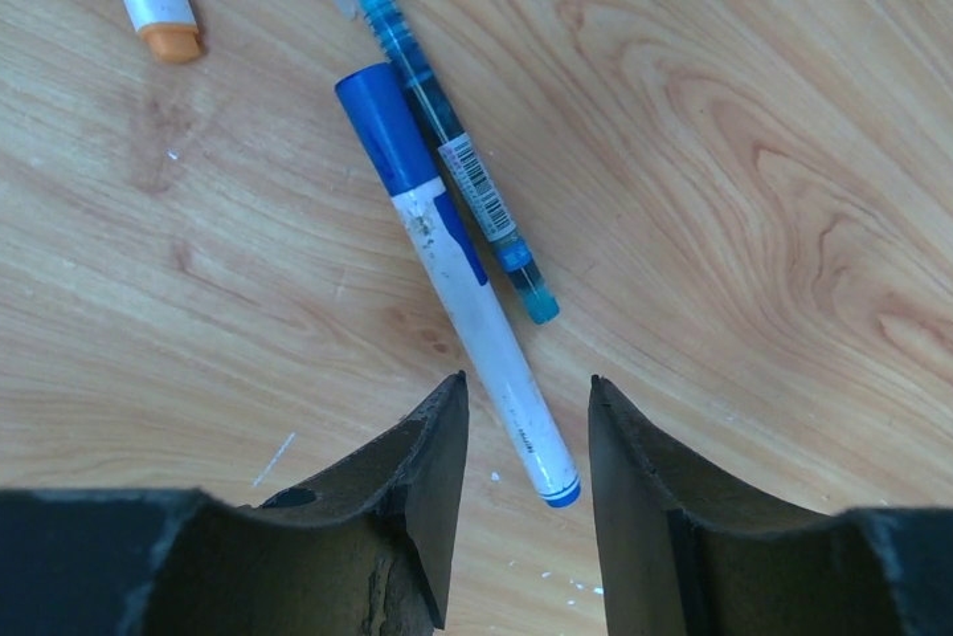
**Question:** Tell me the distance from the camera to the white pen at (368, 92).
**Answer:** Along the camera's viewing axis, the white pen at (368, 92) is 5.6 inches out.

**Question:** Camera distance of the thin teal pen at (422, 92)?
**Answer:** From the viewpoint of this photo, the thin teal pen at (422, 92) is 5.9 inches away.

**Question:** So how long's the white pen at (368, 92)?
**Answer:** The estimate for the length of the white pen at (368, 92) is 5.5 inches.

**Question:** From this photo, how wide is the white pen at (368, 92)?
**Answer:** A grasp on the white pen at (368, 92) requires a jaw opening of about 0.6 inches.

